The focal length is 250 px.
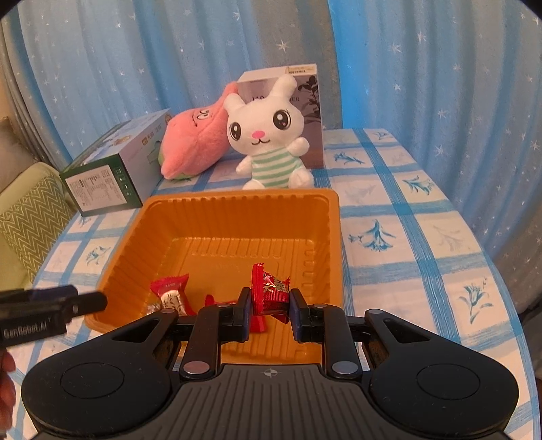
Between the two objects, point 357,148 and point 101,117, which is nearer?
point 357,148

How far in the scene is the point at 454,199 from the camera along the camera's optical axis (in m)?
0.598

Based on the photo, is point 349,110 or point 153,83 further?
point 153,83

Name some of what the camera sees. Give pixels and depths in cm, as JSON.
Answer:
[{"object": "red-wrapped candy", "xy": [271, 292], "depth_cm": 13.6}]

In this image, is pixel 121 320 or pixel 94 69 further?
pixel 94 69

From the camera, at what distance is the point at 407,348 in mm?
60

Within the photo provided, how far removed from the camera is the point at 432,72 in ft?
1.348

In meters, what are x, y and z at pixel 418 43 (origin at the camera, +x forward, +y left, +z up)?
(0.367, -0.327, 0.424)

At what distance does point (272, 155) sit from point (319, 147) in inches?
4.58

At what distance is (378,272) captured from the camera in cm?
28.9

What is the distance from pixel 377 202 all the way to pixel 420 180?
0.113 metres

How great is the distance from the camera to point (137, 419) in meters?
0.036

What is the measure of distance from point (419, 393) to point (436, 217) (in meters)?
0.369

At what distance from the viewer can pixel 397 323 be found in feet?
0.255

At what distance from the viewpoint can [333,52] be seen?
468 millimetres

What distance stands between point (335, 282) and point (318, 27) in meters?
0.544

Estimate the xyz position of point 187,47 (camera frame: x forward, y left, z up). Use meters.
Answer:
(0.531, 0.230, 0.516)

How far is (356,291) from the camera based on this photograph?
27.9 cm
